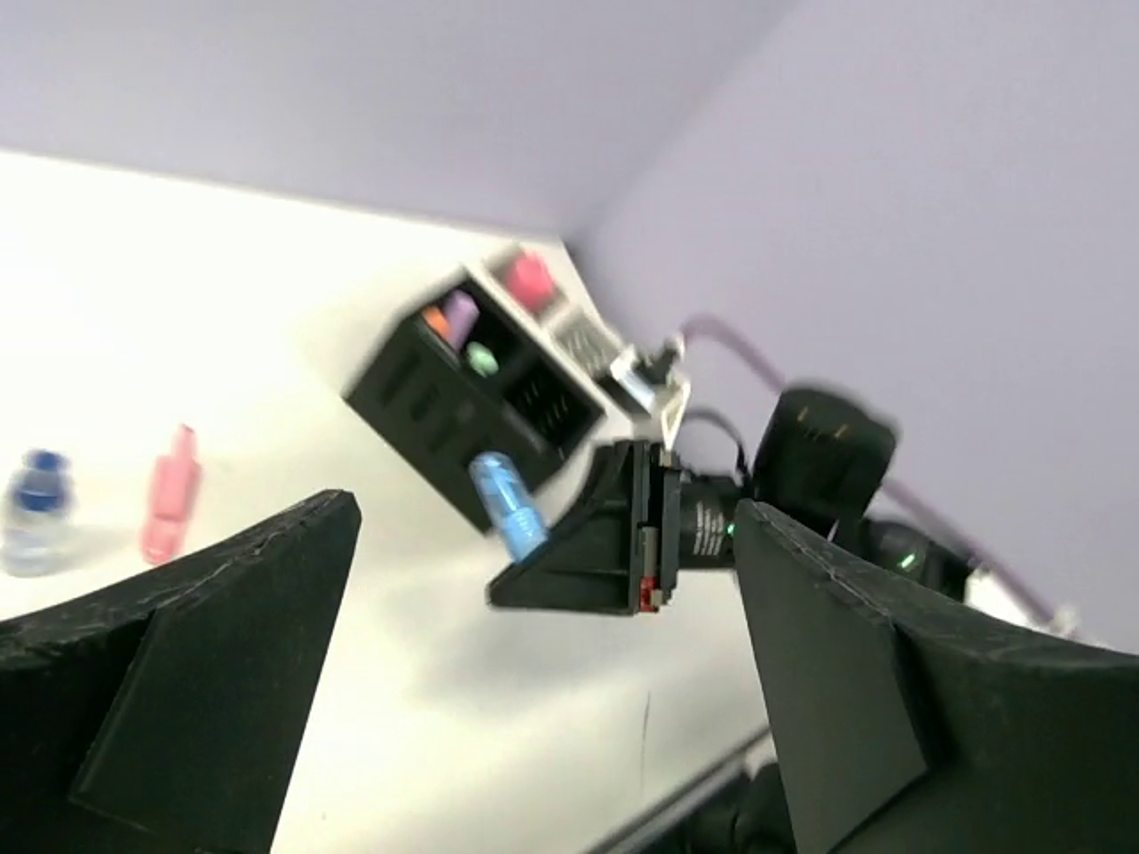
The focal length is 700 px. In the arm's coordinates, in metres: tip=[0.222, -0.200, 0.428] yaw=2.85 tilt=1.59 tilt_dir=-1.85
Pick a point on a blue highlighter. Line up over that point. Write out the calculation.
Blue highlighter: at (508, 504)
Spot straight below the gripper: (136, 836)
Gap right in the image ≈ 0.098 m
Gap up in the image ≈ 0.149 m
Image right, in the arm's axes = (cos(yaw), sin(yaw)) = (cos(2.85), sin(2.85)) = (-0.958, 0.287)
Image up, in the arm's axes = (-sin(yaw), cos(yaw)) = (-0.287, -0.958)
Move = gap right × image right + gap up × image up = 0.098 × (-0.958, 0.287) + 0.149 × (-0.287, -0.958) = (-0.137, -0.115) m
New position = tip + move = (0.222, -0.200) + (-0.137, -0.115) = (0.085, -0.315) m
Distance to move = √((-0.137)² + (-0.115)²) = 0.179 m
Lined up to begin with (within 0.02 m)? 0.179 ≥ 0.02, so no
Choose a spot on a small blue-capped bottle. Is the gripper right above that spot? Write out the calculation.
Small blue-capped bottle: at (36, 507)
Spot straight below the gripper: (136, 836)
Gap right in the image ≈ -0.119 m
Gap up in the image ≈ 0.130 m
Image right, in the arm's axes = (cos(yaw), sin(yaw)) = (cos(2.85), sin(2.85)) = (-0.958, 0.287)
Image up, in the arm's axes = (-sin(yaw), cos(yaw)) = (-0.287, -0.958)
Move = gap right × image right + gap up × image up = -0.119 × (-0.958, 0.287) + 0.130 × (-0.287, -0.958) = (0.077, -0.159) m
New position = tip + move = (0.222, -0.200) + (0.077, -0.159) = (0.299, -0.359) m
Distance to move = √(0.077² + (-0.159)²) = 0.177 m
Lined up (within 0.02 m)? 0.177 ≥ 0.02, so no
